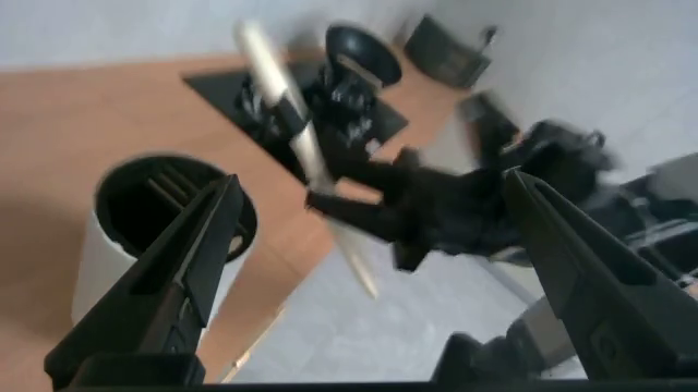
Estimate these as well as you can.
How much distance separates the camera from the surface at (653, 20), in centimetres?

161.8 centimetres

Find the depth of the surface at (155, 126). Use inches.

26.8 inches

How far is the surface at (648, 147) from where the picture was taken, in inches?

70.4 inches

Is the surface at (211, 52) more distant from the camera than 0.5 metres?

Yes

